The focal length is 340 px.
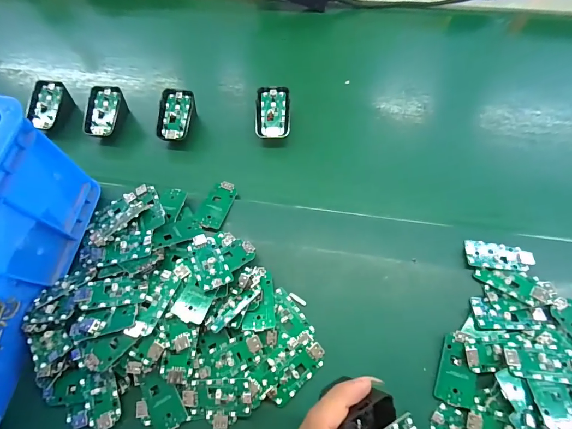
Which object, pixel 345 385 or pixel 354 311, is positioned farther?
pixel 354 311

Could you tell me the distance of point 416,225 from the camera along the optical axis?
1.236 ft

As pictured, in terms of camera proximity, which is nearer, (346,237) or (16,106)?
(16,106)

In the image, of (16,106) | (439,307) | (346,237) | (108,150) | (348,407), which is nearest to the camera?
(348,407)

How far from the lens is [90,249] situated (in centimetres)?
35.5

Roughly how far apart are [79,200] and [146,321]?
6.88 inches

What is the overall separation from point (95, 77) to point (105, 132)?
14.9 cm

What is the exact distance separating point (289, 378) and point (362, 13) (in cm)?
58.1

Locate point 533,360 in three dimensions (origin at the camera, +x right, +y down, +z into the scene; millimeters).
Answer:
(222, 131, 304)

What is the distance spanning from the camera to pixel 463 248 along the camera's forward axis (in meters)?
0.364

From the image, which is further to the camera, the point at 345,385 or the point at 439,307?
the point at 439,307

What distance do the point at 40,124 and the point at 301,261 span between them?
406 mm

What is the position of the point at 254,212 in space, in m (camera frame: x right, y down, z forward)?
(-0.037, -0.003, 0.404)

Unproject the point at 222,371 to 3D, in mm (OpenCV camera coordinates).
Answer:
(-59, 148, 319)

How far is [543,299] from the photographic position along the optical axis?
1.072 ft

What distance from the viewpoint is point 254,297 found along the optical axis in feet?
1.082

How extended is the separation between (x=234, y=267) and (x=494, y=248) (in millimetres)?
275

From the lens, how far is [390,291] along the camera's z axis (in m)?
0.355

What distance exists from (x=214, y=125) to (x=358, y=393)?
0.387 meters

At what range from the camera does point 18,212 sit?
0.308 meters

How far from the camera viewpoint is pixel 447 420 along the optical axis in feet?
0.997

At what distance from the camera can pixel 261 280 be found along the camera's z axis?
347mm

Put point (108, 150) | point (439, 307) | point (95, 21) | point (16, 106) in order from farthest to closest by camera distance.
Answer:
1. point (95, 21)
2. point (108, 150)
3. point (439, 307)
4. point (16, 106)
